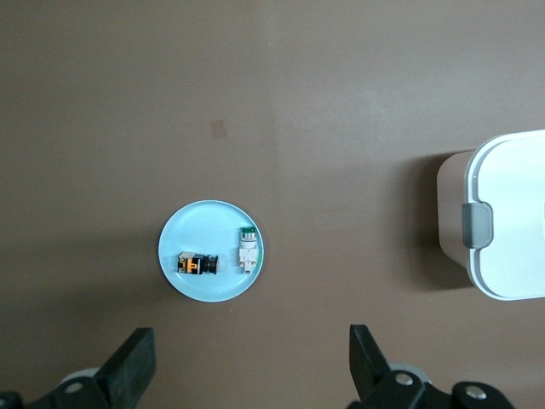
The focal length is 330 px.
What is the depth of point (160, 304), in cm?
60.6
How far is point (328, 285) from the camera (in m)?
0.616
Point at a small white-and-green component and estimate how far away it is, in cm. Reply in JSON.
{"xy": [247, 250], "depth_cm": 56.8}
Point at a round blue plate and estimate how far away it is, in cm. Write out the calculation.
Position in the image: (209, 225)
Endpoints: (157, 251), (264, 251)
Size in the image = 264 - 157 = 107 px
True size ≈ 18.8 cm
Distance from the camera = focal length * true size / size in the image = 330 * 18.8 / 107 = 58.0 cm
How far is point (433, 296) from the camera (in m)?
0.629
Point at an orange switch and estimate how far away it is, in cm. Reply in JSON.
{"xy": [197, 265], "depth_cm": 57.0}
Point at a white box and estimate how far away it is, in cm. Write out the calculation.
Position in the image: (511, 214)
Endpoints: (490, 139), (490, 297)
Size in the image = 297 - 139 = 158 px
True size ≈ 22.6 cm
Distance from the camera = focal length * true size / size in the image = 330 * 22.6 / 158 = 47.2 cm
